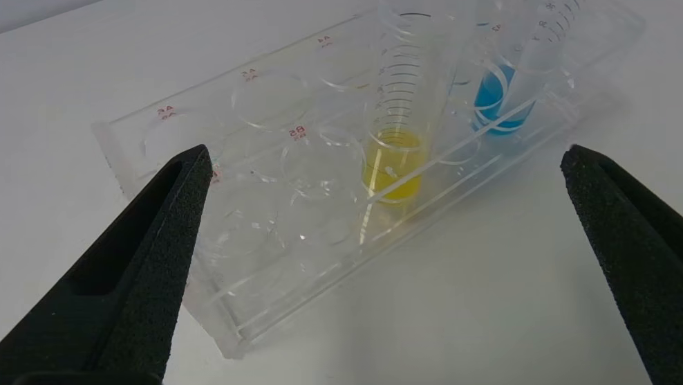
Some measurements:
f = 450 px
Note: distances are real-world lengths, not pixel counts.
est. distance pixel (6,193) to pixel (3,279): 1.9 in
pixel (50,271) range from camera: 8.4 in
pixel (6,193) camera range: 9.1 in
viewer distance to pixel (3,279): 8.3 in
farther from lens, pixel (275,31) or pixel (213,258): pixel (275,31)
